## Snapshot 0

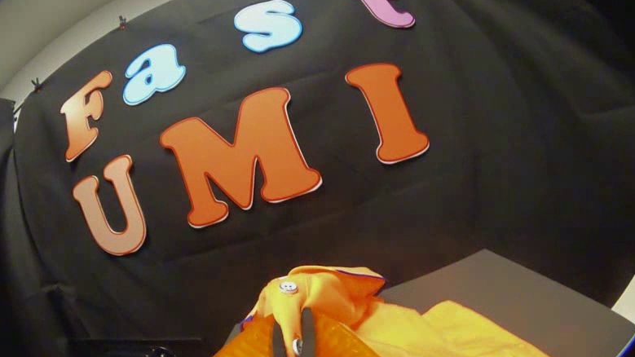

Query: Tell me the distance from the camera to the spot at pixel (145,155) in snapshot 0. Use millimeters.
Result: Around 648 mm.
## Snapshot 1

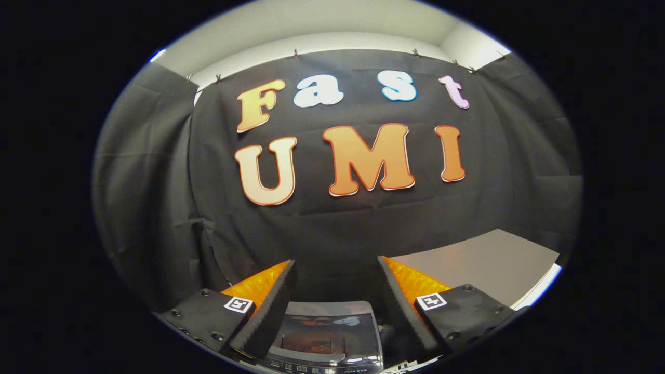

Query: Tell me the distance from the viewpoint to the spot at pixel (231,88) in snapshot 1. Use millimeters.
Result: Somewhere near 686 mm.
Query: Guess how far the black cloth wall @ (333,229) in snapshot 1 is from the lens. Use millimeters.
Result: About 721 mm from the camera.
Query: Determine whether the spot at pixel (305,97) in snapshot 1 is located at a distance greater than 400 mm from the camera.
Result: Yes.
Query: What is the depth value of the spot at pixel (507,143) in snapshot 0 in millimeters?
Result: Approximately 674 mm.
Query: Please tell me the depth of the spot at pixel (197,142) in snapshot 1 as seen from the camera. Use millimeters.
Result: Looks like 663 mm.
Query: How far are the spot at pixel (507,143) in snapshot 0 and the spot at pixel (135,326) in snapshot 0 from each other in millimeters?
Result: My estimate is 1455 mm.
